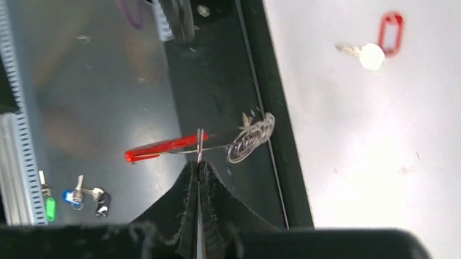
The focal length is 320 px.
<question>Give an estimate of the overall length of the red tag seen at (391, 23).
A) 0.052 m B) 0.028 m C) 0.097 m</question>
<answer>A)</answer>
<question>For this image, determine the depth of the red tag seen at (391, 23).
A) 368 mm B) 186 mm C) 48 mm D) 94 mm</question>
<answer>A)</answer>
